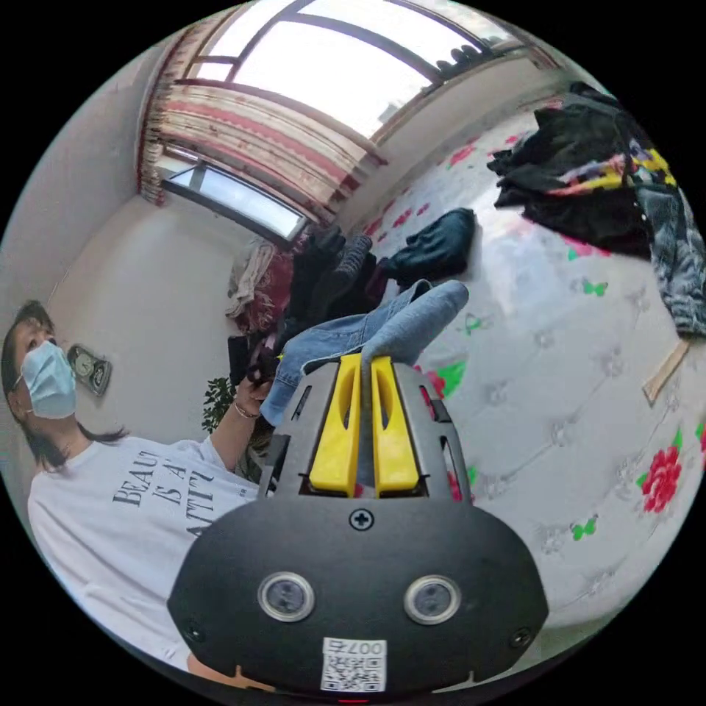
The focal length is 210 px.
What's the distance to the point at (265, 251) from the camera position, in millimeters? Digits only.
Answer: 1581
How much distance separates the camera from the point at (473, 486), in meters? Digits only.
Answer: 0.255
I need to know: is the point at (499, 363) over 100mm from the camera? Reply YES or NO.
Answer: YES.
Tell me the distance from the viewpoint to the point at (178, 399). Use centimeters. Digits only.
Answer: 129.4
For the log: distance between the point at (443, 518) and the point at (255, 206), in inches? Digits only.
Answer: 96.8
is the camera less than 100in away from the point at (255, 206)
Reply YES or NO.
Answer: YES.
